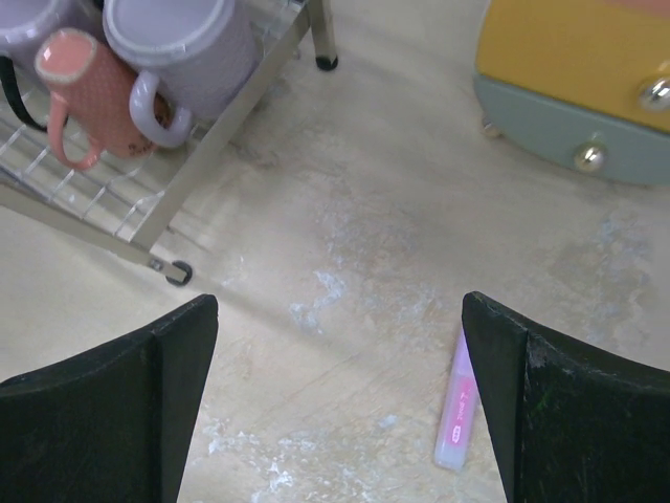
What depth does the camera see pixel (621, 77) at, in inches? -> Maybe 10.1 inches.
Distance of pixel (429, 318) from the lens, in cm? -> Its depth is about 36.0 centimetres.
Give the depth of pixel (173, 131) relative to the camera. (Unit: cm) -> Roughly 33.6 centimetres from the viewpoint.
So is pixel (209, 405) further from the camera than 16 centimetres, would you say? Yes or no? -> Yes
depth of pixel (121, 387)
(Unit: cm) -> Roughly 8.6 centimetres.
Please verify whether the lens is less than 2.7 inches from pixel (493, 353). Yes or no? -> No
